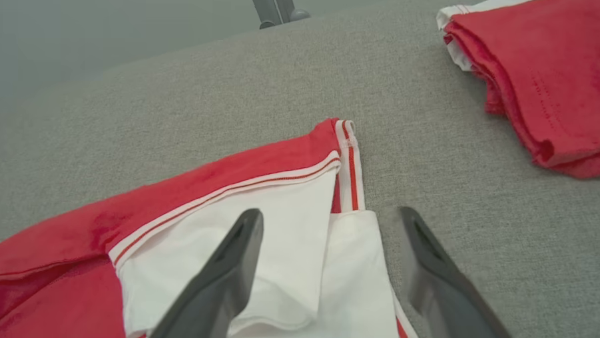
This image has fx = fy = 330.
The depth of the point at (100, 99) is 0.375 m.
A straight line from the point at (174, 161) to the point at (417, 91) would be 0.200 m long.
Between the point at (378, 263) and the point at (553, 78), the distance is 0.150 m.
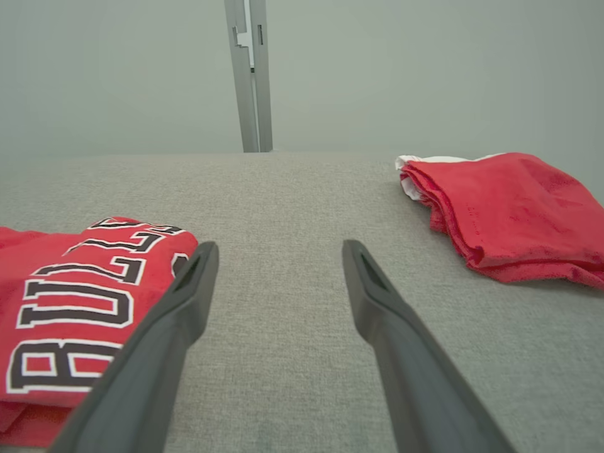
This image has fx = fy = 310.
The depth of the point at (19, 281) is 0.168 m.
A straight line from the point at (421, 33) to the point at (216, 357) would be 0.671 m long.
Between the point at (134, 344) and the point at (553, 123), the distance is 0.887 m.
